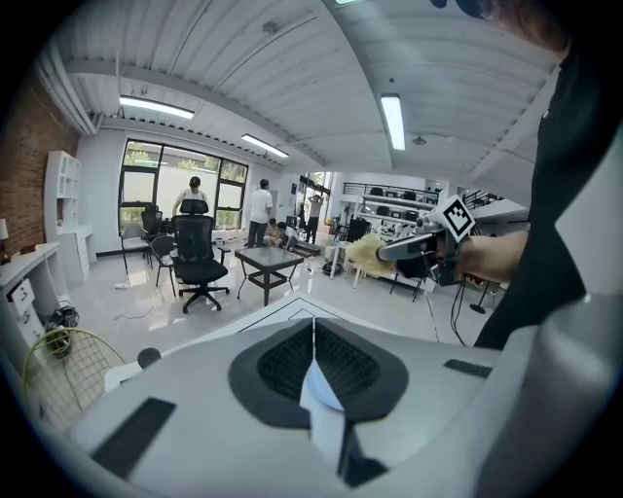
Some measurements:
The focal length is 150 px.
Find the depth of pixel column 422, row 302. Approximately 2357 mm.
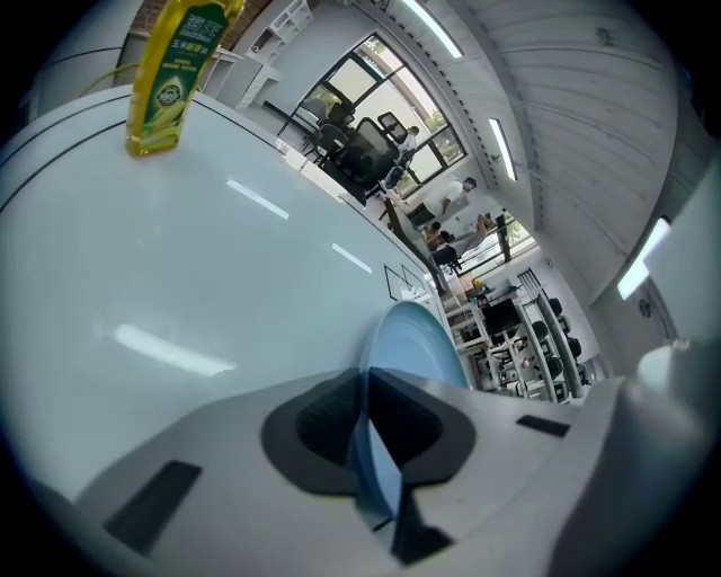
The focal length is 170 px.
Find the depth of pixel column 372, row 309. Approximately 207 mm.
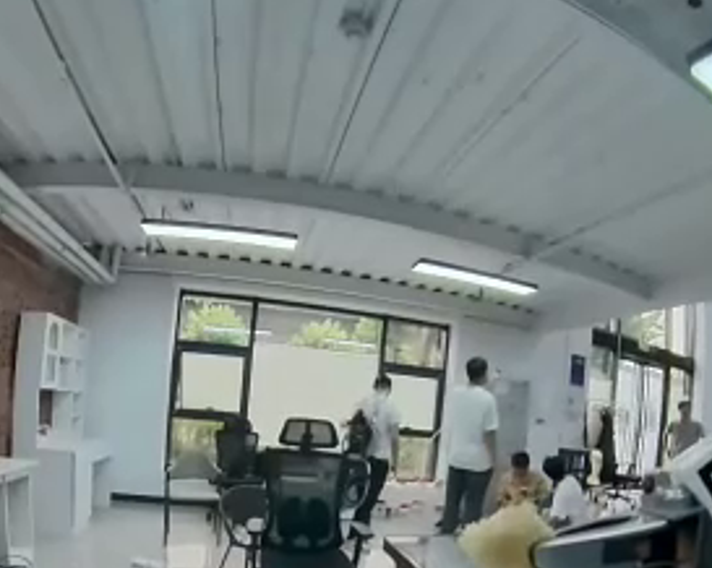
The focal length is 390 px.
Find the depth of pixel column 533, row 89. Approximately 2003 mm.
